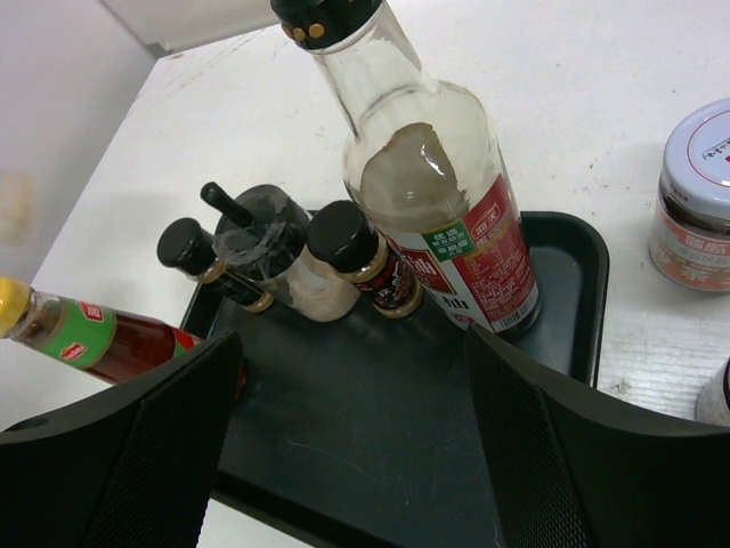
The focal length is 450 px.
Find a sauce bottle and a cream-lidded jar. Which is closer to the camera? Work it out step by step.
Sauce bottle: pixel (427, 177), depth ≈ 16.4 cm
Cream-lidded jar: pixel (690, 231), depth ≈ 21.7 cm
Depths: 16.4 < 21.7
Closer to the camera: sauce bottle
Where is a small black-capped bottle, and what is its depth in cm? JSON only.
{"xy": [343, 239], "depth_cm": 25.9}
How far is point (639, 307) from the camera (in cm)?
27.3
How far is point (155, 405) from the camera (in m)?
0.090
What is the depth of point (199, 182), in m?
0.544
